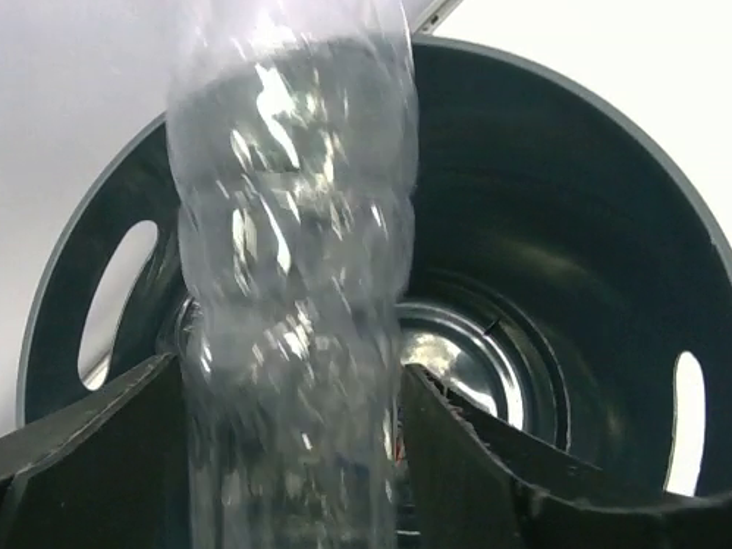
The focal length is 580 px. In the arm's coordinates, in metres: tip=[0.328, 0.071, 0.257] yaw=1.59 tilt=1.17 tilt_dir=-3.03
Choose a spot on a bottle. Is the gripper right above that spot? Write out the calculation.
Bottle: pixel (291, 115)
Spot straight below the gripper: (287, 375)
Offset right in the picture ≈ 0.007 m
Offset up in the picture ≈ 0.060 m
Picture right, in the arm's axes = (cos(yaw), sin(yaw)) = (cos(1.59), sin(1.59)) = (-0.019, 1.000)
Picture up, in the arm's axes = (-sin(yaw), cos(yaw)) = (-1.000, -0.019)
Move = offset right × picture right + offset up × picture up = 0.007 × (-0.019, 1.000) + 0.060 × (-1.000, -0.019) = (-0.060, 0.006) m
Goal = tip + move = (0.328, 0.071) + (-0.060, 0.006) = (0.268, 0.077) m
Length of the move = √((-0.060)² + 0.006²) = 0.060 m
Lined up (within 0.02 m)? 0.060 ≥ 0.02, so no
